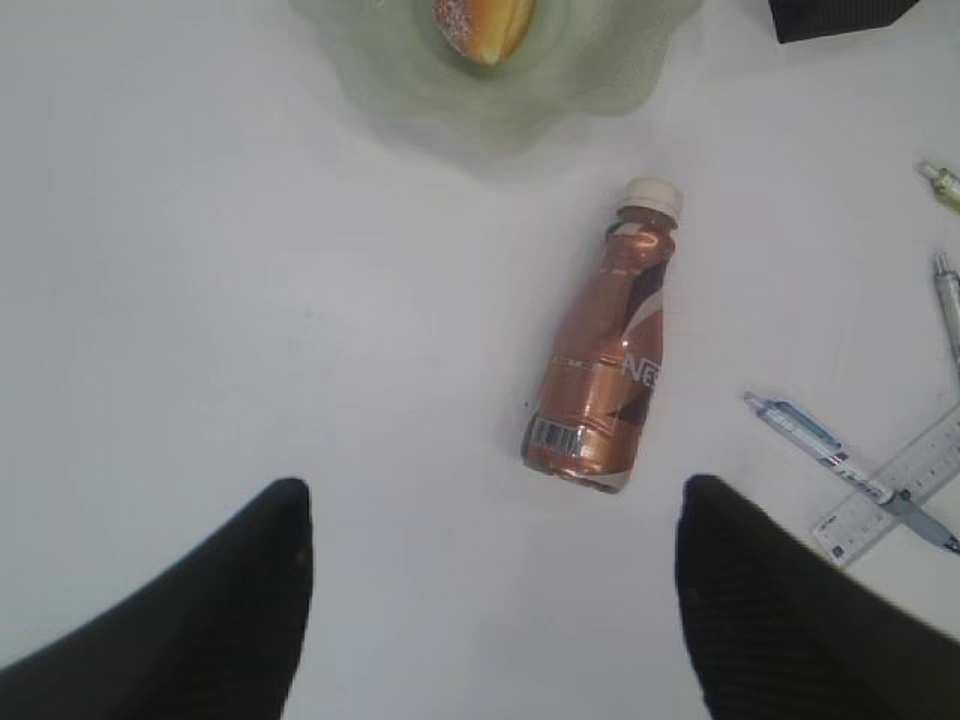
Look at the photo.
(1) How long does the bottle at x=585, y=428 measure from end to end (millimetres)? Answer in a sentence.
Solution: In real life, the bottle at x=585, y=428 is about 162 mm long.
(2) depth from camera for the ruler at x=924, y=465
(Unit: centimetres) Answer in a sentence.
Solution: The ruler at x=924, y=465 lies at roughly 41.5 cm from the camera.
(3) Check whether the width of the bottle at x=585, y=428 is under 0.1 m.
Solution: yes
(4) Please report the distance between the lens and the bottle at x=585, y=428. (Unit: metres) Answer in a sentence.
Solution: Measured from the camera, the bottle at x=585, y=428 is 0.359 m away.
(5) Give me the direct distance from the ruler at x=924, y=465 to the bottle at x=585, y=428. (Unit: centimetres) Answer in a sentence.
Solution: The vector from the ruler at x=924, y=465 to the bottle at x=585, y=428 has a length of 20.5 cm.
